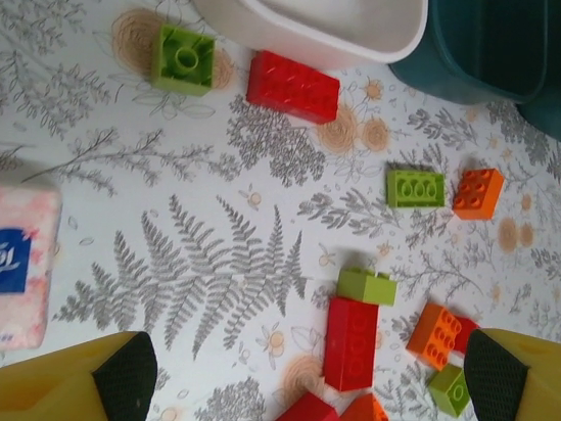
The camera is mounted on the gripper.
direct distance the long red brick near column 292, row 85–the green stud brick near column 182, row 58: 74 millimetres
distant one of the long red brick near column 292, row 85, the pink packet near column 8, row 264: the long red brick
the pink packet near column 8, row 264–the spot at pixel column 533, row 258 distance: 509 millimetres
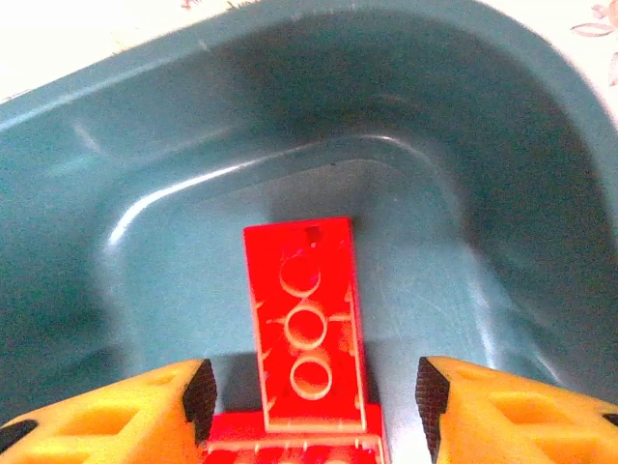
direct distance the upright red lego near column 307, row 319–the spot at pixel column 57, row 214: 86 millimetres
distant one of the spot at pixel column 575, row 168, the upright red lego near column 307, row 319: the upright red lego near column 307, row 319
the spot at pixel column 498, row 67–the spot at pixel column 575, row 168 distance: 24 millimetres
